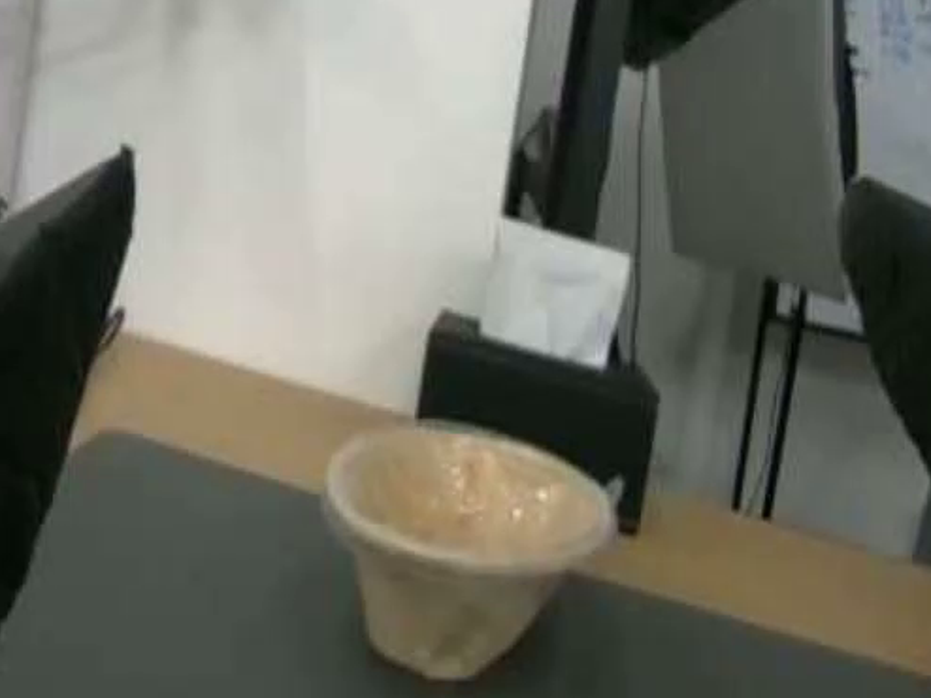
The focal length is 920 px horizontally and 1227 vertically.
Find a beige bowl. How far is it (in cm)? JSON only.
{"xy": [524, 521], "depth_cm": 57.4}
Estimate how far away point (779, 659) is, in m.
0.594
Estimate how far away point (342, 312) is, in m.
0.955
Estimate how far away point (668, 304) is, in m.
3.086
